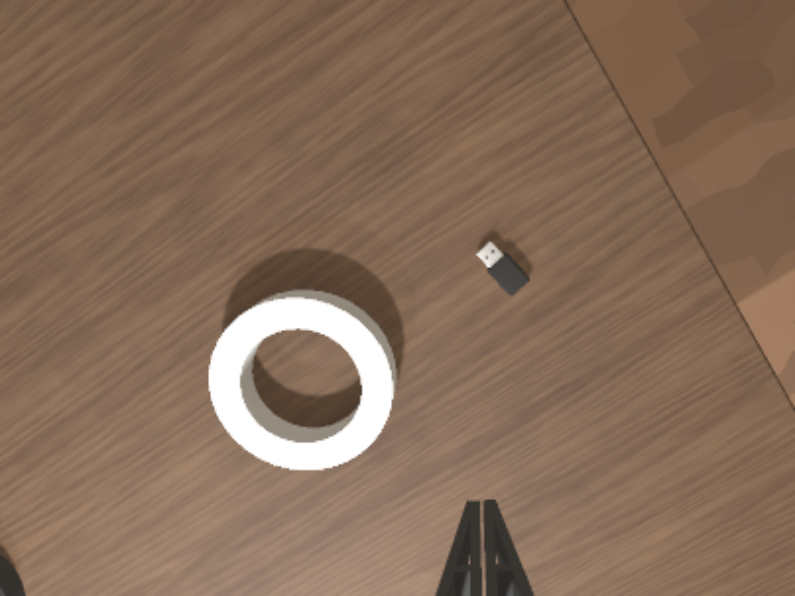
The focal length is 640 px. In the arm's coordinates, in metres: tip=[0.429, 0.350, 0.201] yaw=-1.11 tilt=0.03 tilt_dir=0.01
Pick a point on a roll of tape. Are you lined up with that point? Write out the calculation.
Roll of tape: pixel (276, 431)
Where the gripper would land: (469, 282)
Offset right in the image ≈ -0.129 m
Offset up in the image ≈ -0.090 m
Image right, in the arm's axes = (cos(yaw), sin(yaw)) = (cos(-1.11), sin(-1.11)) = (0.445, -0.896)
Image up, in the arm's axes = (-sin(yaw), cos(yaw)) = (0.896, 0.445)
Move = offset right × image right + offset up × image up = -0.129 × (0.445, -0.896) + (-0.090) × (0.896, 0.445) = (-0.138, 0.076) m
Target = tip + move = (0.429, 0.350) + (-0.138, 0.076) = (0.291, 0.426) m
Length of the move = √((-0.138)² + 0.076²) = 0.158 m
Lined up (within 0.02 m)? 0.158 ≥ 0.02, so no
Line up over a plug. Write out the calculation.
Plug: pixel (502, 268)
Where the gripper would land: (469, 282)
Offset right in the image ≈ 0.021 m
Offset up in the image ≈ 0.010 m
Image right, in the arm's axes = (cos(yaw), sin(yaw)) = (cos(-1.11), sin(-1.11)) = (0.445, -0.896)
Image up, in the arm's axes = (-sin(yaw), cos(yaw)) = (0.896, 0.445)
Move = offset right × image right + offset up × image up = 0.021 × (0.445, -0.896) + 0.010 × (0.896, 0.445) = (0.018, -0.014) m
Target = tip + move = (0.429, 0.350) + (0.018, -0.014) = (0.447, 0.336) m
Length of the move = √(0.018² + (-0.014)²) = 0.023 m
Lined up before the move (within 0.02 m)? 0.023 ≥ 0.02, so no
